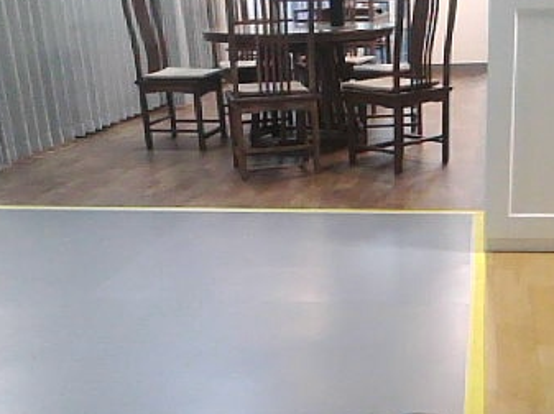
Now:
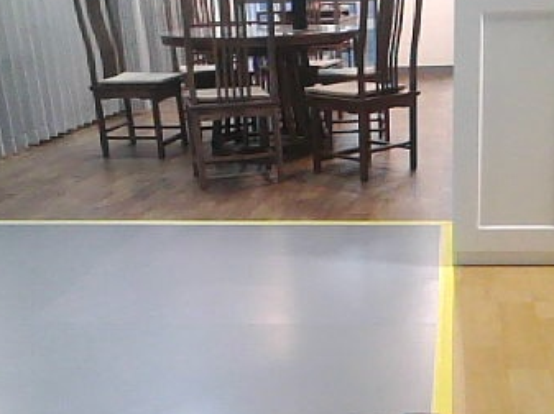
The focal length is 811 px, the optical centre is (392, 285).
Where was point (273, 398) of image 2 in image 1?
[317, 367]
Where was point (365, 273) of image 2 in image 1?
[400, 257]
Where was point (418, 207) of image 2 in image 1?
[450, 198]
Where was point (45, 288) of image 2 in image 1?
[100, 268]
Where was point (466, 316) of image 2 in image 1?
[496, 297]
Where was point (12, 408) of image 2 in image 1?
[77, 373]
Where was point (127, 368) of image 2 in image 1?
[181, 340]
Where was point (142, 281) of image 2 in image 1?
[190, 263]
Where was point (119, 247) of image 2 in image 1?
[166, 232]
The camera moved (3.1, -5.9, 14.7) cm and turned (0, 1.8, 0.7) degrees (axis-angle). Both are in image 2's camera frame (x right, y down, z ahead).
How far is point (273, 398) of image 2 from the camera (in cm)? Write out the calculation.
In image 1: (317, 367)
Lens distortion: small
Corrected for the turn = (317, 367) rotated by (0, -1.8, -0.7) degrees = (292, 368)
Disparity in y = 368 - 398 = -30 px
Pixels from centre = 368 - 285 = 83 px
Depth = (focal length × move down - pixels from centre × move ahead) / disparity = (811 × (-5.9) - 83 × 14.7) / (-30) = (-4784.9 - 1220.1) / (-30) = -6005 / (-30) = 200.2 cm
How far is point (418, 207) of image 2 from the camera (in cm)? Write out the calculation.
In image 1: (450, 198)
Lens distortion: small
Corrected for the turn = (450, 198) rotated by (0, -1.8, -0.7) degrees = (423, 198)
Disparity in y = 198 - 207 = -9 px, too small to triangulate
Estimated depth ≈ 355.0 cm
